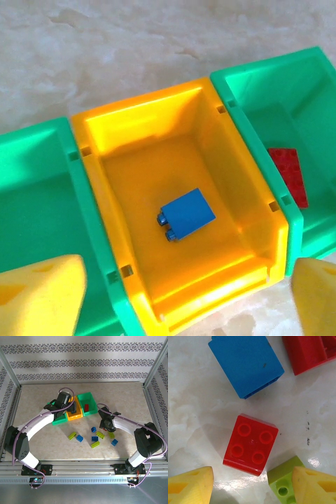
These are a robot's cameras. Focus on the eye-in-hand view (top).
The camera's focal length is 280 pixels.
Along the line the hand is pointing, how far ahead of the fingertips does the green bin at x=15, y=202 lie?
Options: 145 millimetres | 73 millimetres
145 millimetres
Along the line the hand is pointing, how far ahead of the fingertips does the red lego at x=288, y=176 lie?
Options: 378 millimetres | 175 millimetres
175 millimetres
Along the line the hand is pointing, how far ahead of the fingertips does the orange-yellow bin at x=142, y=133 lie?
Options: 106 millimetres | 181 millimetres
181 millimetres
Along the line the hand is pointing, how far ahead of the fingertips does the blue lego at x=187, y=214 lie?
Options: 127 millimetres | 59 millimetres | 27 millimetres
127 millimetres
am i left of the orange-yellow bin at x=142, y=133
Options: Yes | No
No
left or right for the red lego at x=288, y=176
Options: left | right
right
